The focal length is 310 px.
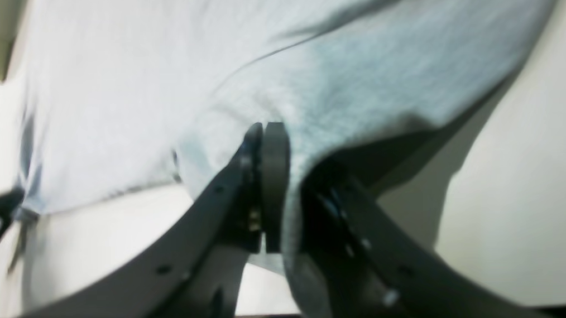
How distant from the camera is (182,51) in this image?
25.3cm

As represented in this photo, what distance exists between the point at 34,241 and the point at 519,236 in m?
0.50

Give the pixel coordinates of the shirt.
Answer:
[336, 73]

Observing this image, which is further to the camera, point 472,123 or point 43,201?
point 43,201

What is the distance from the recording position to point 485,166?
11.8 cm

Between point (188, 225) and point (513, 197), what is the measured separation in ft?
0.38

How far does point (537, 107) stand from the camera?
0.11 m

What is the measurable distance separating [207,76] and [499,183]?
192mm

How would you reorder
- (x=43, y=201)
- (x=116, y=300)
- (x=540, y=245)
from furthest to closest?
(x=43, y=201)
(x=540, y=245)
(x=116, y=300)

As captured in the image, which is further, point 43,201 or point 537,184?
point 43,201

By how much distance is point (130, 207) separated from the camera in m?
0.27

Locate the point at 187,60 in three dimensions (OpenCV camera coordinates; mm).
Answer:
(-75, -78, 248)

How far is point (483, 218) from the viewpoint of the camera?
116 millimetres

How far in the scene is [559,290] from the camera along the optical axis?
0.322 ft

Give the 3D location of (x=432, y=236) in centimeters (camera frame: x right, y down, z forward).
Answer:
(6.3, 3.3, 12.5)

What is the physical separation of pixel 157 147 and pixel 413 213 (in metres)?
0.20

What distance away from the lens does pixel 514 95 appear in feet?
0.37

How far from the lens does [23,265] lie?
0.41m
